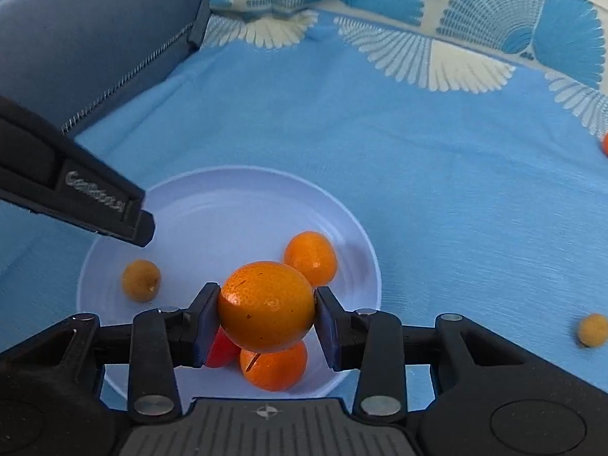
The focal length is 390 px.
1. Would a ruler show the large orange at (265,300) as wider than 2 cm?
Yes
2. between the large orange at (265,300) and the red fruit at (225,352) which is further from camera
The red fruit
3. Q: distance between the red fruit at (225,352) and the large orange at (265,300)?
About 10.4 cm
